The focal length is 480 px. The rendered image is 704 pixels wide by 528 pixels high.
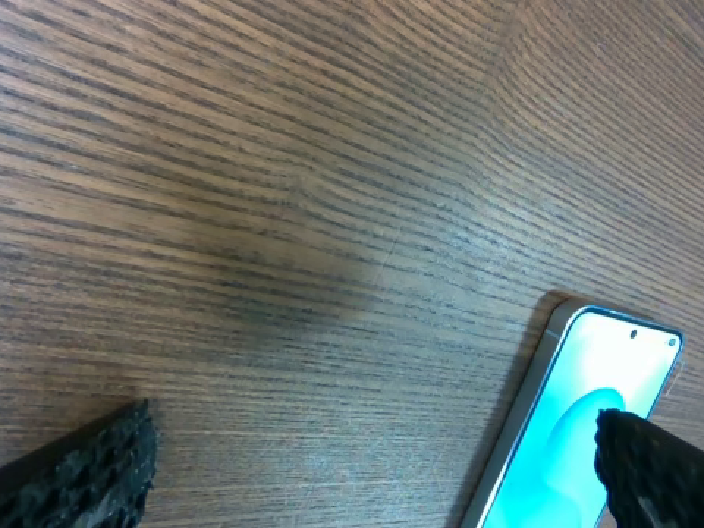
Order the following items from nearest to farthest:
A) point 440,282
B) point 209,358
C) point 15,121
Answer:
point 15,121, point 209,358, point 440,282

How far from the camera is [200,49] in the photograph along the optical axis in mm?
85

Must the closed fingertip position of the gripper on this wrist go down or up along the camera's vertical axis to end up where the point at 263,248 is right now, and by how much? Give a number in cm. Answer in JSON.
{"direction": "up", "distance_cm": 3.7}

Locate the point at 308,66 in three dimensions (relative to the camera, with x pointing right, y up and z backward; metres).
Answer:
(-0.008, 0.038, -0.093)

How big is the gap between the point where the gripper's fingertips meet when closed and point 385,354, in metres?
0.029

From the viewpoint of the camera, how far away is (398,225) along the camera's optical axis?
0.368ft

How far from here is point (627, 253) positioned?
15.2 centimetres

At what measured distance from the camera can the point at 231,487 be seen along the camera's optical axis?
0.114 m

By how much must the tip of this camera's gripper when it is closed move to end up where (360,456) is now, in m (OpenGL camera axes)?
(-0.003, -0.018, -0.034)

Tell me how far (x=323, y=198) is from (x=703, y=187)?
14.4 centimetres

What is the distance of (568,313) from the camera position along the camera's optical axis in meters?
0.141

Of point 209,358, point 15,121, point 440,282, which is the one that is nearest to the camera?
point 15,121

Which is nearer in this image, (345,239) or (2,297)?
(2,297)

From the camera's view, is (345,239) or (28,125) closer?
(28,125)

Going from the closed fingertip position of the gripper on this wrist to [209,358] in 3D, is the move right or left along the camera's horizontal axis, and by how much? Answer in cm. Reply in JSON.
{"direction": "left", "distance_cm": 3.6}

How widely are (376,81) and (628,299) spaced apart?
0.400 feet

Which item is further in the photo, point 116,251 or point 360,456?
point 360,456

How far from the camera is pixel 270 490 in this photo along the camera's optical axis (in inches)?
4.70

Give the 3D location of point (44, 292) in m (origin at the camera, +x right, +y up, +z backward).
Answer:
(-0.053, -0.005, -0.086)

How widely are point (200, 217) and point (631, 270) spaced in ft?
0.461

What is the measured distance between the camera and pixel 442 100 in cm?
10.7

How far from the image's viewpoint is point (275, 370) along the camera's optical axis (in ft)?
0.360

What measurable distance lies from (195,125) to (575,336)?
12.0 centimetres

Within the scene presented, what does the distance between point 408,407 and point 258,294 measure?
5.6cm

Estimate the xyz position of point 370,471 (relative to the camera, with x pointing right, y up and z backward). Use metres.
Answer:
(0.005, -0.058, -0.132)

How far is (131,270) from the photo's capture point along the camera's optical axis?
0.298ft
